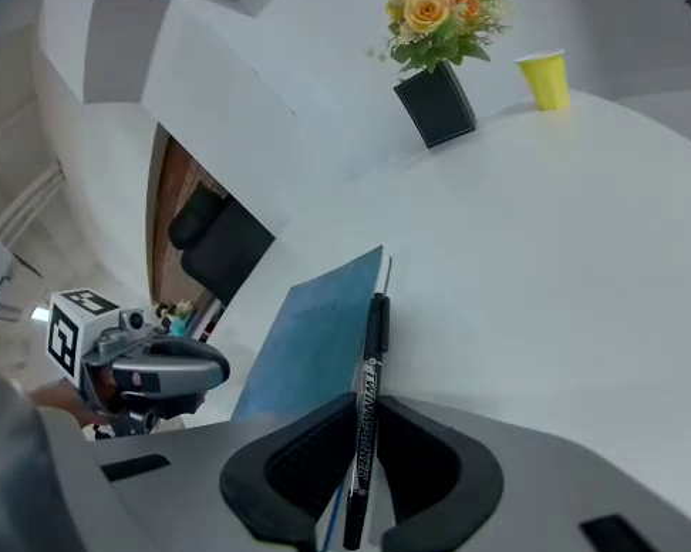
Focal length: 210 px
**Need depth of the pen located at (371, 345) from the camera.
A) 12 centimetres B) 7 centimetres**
A

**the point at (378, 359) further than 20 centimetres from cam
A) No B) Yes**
A

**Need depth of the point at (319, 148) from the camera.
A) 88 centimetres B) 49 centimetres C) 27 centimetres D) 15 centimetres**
B

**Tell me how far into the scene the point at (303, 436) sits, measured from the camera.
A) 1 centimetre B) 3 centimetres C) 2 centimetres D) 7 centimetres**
D

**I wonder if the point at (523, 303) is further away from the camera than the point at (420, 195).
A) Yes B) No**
B

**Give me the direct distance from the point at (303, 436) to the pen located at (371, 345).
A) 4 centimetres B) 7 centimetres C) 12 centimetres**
B

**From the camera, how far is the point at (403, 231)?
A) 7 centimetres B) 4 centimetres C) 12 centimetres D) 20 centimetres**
D

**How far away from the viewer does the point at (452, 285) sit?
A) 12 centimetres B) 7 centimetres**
A

